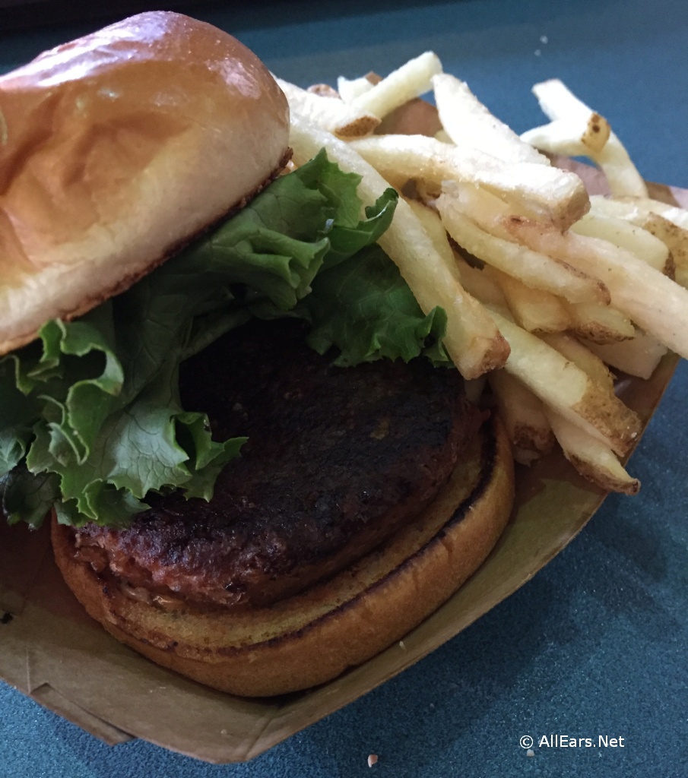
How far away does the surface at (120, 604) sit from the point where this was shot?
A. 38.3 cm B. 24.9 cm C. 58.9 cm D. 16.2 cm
B. 24.9 cm
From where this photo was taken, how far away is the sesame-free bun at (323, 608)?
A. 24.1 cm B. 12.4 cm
A. 24.1 cm
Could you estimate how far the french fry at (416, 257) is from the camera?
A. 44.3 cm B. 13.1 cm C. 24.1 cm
C. 24.1 cm
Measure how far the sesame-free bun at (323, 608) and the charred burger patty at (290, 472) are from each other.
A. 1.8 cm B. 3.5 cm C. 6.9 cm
B. 3.5 cm
